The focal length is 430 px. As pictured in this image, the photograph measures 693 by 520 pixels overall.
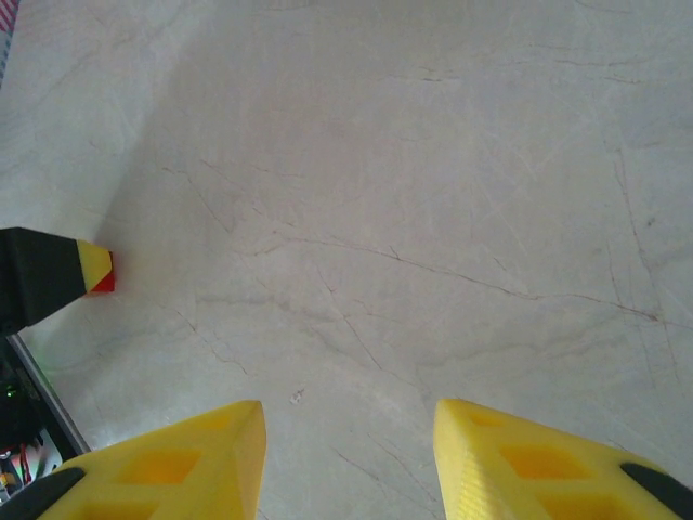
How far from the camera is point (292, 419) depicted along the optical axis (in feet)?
0.73

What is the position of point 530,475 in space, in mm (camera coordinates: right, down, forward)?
(32, 36, 71)

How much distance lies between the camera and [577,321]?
5.98 inches

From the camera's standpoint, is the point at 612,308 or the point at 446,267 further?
the point at 446,267

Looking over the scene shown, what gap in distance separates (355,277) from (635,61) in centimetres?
13.5

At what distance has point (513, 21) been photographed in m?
0.17

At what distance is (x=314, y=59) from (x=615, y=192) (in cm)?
15.8

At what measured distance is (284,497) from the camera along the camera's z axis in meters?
0.22

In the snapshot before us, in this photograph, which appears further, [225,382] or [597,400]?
[225,382]

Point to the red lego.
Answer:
(104, 284)

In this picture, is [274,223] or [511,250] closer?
[511,250]

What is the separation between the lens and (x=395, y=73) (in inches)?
7.75

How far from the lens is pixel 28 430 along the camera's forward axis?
37.5 centimetres

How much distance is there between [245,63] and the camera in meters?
0.25

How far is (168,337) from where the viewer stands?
0.28 metres

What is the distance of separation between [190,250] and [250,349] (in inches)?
3.19

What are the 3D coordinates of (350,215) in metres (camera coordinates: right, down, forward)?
(0.004, -0.023, 0.208)

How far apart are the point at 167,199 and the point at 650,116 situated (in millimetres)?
269
